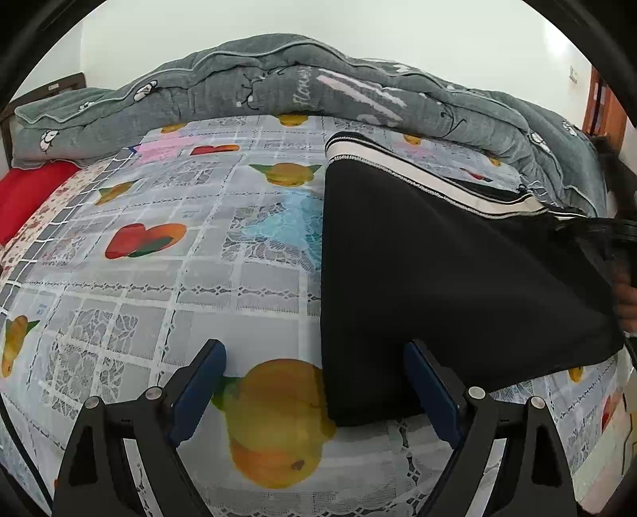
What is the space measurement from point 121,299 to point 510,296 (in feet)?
0.864

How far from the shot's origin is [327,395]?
10.2cm

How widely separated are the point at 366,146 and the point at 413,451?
0.797 feet

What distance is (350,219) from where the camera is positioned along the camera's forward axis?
0.149m

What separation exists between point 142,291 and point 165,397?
0.321ft

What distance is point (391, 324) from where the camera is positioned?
0.114 metres

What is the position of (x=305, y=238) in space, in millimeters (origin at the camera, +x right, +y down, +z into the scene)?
(-7, -27, 178)

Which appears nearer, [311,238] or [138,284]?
[138,284]

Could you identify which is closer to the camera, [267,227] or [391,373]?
[391,373]

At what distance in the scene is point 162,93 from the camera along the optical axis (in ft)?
1.125

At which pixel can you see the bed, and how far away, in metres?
(159, 278), 0.141 metres

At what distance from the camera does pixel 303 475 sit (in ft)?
0.257

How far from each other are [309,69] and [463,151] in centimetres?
38.1

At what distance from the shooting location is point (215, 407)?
0.095m

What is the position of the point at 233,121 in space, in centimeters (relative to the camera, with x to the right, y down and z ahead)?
(-15.5, -29.3, 38.2)

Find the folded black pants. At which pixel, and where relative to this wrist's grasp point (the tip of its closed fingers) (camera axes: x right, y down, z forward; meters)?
(438, 278), offset (0.072, -0.033, -0.001)

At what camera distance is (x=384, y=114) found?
384 millimetres

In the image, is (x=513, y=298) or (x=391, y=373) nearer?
(x=391, y=373)

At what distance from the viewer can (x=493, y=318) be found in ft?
0.384
